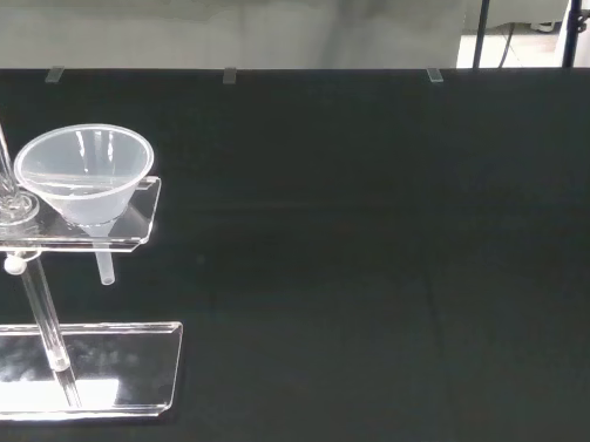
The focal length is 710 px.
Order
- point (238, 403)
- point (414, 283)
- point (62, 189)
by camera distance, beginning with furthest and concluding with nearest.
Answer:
point (414, 283) → point (238, 403) → point (62, 189)

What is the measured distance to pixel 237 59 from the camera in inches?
42.04

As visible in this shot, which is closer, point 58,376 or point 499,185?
point 58,376

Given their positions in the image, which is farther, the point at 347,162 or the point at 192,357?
the point at 347,162

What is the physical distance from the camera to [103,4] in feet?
3.372

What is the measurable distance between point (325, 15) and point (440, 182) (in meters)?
0.350

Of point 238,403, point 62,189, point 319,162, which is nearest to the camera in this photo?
point 62,189

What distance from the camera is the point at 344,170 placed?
33.33 inches

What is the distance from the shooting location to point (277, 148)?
0.882 metres

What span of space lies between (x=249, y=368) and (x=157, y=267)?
0.525 ft

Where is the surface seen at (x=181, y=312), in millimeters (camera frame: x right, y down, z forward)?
(-106, 86, 670)

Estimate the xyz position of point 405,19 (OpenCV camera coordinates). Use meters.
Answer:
(0.160, -0.292, 1.043)

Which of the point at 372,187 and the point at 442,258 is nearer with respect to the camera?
the point at 442,258

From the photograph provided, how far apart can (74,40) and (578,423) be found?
839 millimetres

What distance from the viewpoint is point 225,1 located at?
40.38 inches

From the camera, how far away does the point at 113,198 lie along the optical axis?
46.6 centimetres

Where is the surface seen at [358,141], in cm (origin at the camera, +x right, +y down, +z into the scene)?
(7.9, -10.0, 89.5)

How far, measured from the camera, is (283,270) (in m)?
0.715

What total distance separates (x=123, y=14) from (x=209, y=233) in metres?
0.440

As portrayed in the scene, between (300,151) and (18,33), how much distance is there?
1.550ft

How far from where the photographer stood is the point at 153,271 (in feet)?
2.338

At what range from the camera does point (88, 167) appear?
0.503 meters

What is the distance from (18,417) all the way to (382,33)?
0.730m
